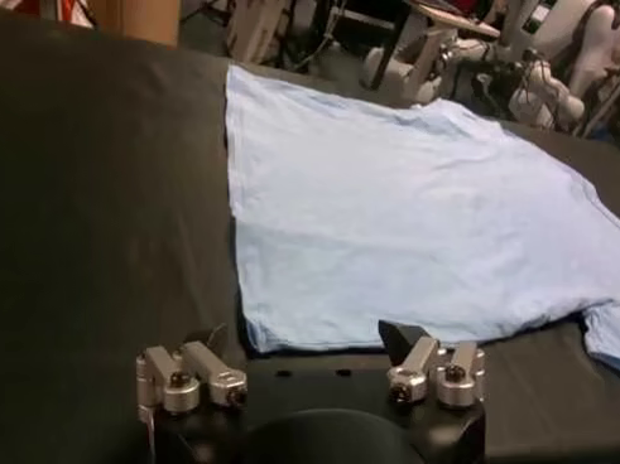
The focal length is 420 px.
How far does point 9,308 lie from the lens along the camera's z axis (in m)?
0.237

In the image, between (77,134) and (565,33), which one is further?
(565,33)

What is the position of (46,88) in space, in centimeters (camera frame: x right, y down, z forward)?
(-27.6, -15.0, 41.7)

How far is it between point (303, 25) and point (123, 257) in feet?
7.765

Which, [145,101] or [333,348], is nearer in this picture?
[333,348]

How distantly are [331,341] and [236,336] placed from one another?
65 mm

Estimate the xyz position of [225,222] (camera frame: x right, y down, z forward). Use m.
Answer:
(-0.072, -0.008, 0.351)

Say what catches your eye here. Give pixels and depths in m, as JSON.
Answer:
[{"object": "shirt", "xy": [414, 214], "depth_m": 0.445}]

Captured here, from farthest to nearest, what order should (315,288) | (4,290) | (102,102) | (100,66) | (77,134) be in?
1. (100,66)
2. (102,102)
3. (77,134)
4. (315,288)
5. (4,290)

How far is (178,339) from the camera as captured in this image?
25.8 centimetres

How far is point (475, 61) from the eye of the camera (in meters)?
2.093

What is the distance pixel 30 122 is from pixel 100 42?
221 millimetres

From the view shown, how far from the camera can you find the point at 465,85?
360.1 cm

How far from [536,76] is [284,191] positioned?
1.555 meters

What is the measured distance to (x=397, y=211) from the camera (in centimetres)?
44.2

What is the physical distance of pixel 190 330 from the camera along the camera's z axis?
0.265m

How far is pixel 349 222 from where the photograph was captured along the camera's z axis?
1.315ft

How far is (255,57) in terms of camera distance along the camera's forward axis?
2.479 meters
